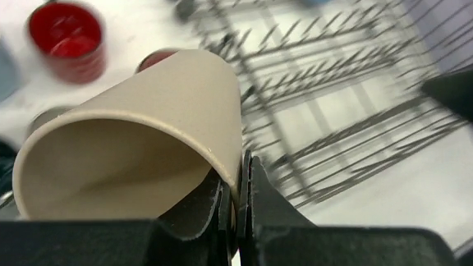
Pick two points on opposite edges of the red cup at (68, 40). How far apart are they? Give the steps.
Actual span ~ 9.4 cm
Edges: (50, 68), (90, 8)
Span in the image = sqrt((90 - 50)**2 + (68 - 8)**2) = 72 px
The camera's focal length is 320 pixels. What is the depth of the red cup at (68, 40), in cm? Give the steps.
Depth = focal length * actual span / span in the image = 320 * 9.4 / 72 = 41.8 cm
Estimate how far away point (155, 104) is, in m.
0.10
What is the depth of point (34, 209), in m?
0.12
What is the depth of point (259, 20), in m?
0.61
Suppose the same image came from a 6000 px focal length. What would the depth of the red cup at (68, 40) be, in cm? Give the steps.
Depth = focal length * actual span / span in the image = 6000 * 9.4 / 72 = 783.3 cm
